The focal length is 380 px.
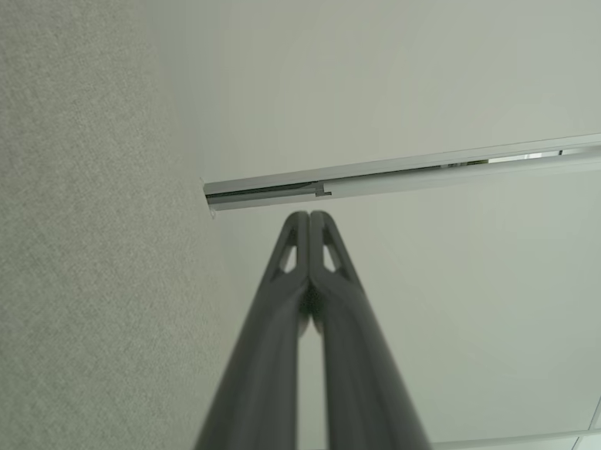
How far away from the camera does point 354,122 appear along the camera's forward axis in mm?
757

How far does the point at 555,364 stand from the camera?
1033 mm

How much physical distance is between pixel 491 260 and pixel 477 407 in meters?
0.574

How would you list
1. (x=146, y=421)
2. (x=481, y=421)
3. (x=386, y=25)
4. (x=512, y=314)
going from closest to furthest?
(x=146, y=421) → (x=386, y=25) → (x=512, y=314) → (x=481, y=421)

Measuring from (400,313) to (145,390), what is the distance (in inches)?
33.38

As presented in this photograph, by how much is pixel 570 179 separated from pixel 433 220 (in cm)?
30.8

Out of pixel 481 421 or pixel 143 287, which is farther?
pixel 481 421

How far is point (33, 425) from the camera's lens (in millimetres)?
172

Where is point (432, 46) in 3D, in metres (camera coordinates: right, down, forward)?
(0.247, -0.336, 0.681)

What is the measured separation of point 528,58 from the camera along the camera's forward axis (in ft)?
2.228

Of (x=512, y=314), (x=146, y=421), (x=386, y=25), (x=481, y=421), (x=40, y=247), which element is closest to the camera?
(x=40, y=247)

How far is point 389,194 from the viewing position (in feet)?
2.757

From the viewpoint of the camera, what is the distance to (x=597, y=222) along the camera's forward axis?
2.724 ft

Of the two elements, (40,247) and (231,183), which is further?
(231,183)

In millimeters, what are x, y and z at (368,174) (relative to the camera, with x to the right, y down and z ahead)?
(150, -112, 815)

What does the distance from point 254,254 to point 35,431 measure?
0.774 meters

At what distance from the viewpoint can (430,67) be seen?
0.698m

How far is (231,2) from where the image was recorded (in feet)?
2.174

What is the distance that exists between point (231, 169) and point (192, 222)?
454 millimetres

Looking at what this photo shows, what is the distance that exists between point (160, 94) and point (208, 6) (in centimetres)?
41.4

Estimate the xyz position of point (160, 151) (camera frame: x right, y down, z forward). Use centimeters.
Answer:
(-12.3, -6.5, 33.4)

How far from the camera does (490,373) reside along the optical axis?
43.12 inches
